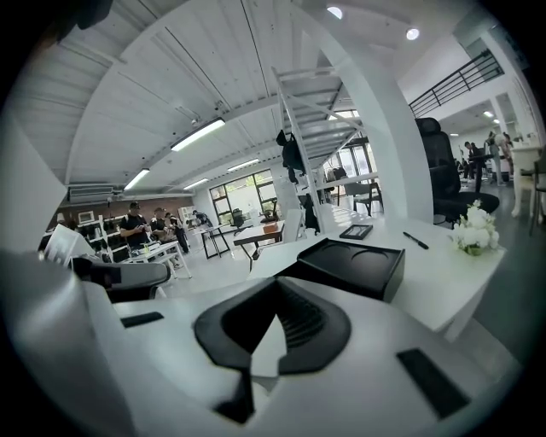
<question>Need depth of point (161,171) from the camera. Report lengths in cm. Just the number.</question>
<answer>300.0</answer>
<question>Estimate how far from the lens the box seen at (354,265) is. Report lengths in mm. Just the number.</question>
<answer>245</answer>
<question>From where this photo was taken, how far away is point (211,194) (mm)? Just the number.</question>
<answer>4224</answer>
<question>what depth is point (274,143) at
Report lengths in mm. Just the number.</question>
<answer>3735</answer>
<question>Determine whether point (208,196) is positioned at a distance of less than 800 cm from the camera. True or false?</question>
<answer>true</answer>
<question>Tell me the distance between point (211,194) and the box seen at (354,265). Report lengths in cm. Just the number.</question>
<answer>479.3</answer>
